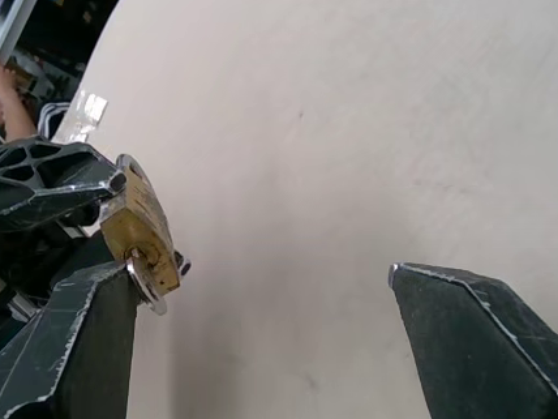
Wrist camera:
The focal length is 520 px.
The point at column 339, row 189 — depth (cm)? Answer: around 20.6cm
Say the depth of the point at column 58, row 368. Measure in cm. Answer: around 5.9cm
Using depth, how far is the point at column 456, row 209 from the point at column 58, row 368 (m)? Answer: around 0.134m
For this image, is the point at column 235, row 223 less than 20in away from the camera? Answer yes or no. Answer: yes
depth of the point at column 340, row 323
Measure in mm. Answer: around 177mm
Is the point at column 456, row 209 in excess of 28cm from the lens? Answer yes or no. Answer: no
